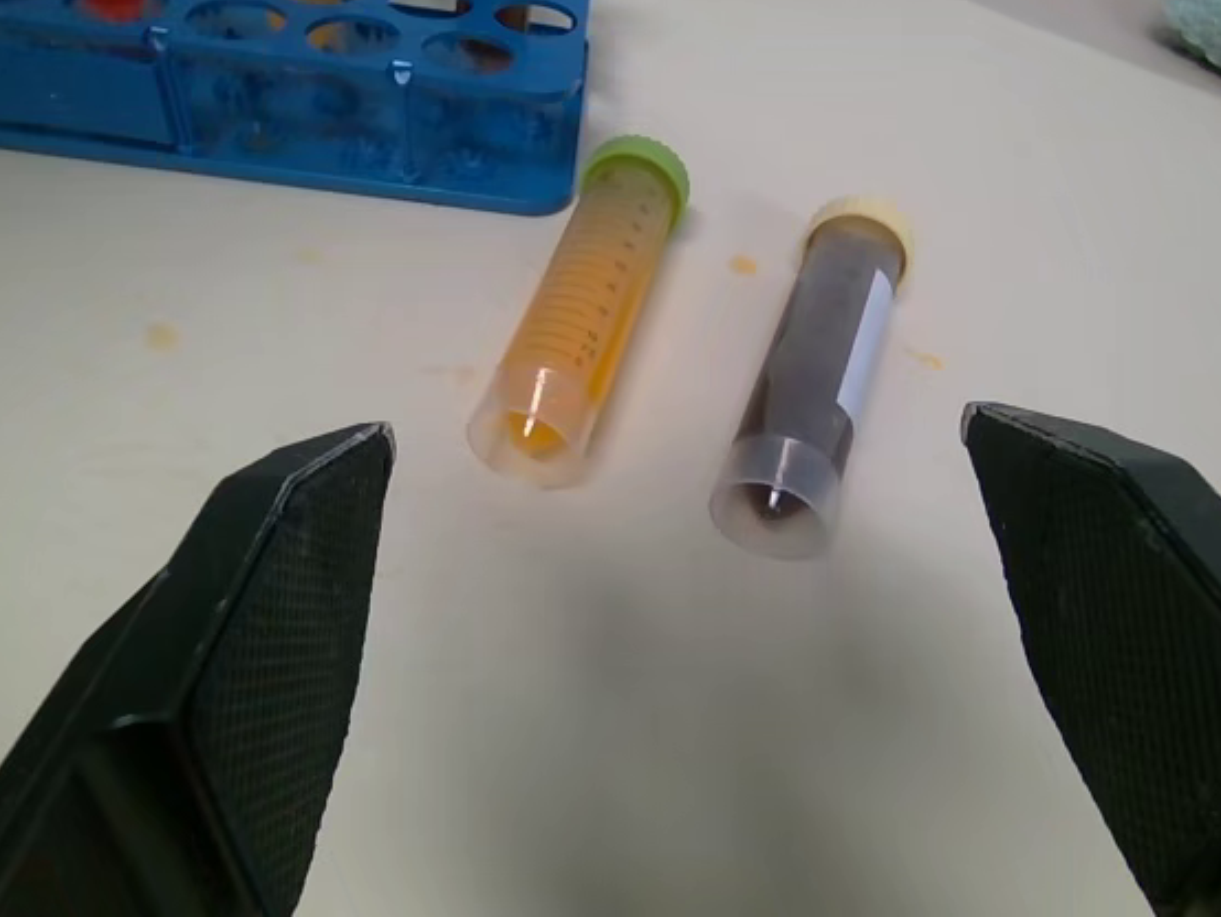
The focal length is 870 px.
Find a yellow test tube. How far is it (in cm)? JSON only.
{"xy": [538, 411], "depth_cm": 20.2}
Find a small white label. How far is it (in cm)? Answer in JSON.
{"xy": [851, 393], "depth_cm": 21.4}
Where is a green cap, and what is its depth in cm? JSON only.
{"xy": [631, 146], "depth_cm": 25.5}
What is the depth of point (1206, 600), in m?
0.062
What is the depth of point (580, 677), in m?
0.173
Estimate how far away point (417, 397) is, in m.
0.224
